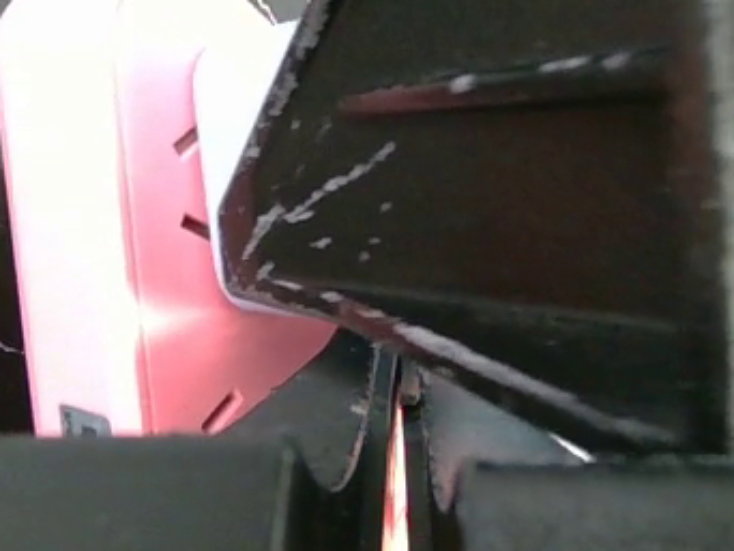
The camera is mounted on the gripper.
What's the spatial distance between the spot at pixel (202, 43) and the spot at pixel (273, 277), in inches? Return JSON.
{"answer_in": 1.6}
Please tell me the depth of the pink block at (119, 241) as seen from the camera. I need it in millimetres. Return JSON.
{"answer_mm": 115}
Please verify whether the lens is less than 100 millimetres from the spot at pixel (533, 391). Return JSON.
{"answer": true}
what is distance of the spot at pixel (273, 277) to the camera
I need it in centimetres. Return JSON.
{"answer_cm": 10.3}
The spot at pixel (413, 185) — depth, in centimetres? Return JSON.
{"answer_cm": 8.0}
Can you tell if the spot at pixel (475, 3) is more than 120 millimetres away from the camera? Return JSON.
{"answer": false}
